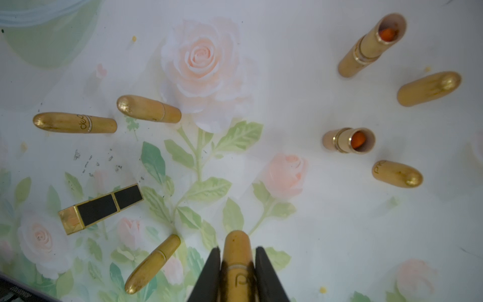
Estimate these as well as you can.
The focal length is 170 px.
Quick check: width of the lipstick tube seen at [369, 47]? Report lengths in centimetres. That'd be about 1.7 cm.
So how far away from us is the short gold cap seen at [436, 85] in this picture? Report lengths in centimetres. Roughly 12.2 cm.
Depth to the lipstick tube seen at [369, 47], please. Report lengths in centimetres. The lipstick tube seen at [369, 47] sits about 11.5 cm away.
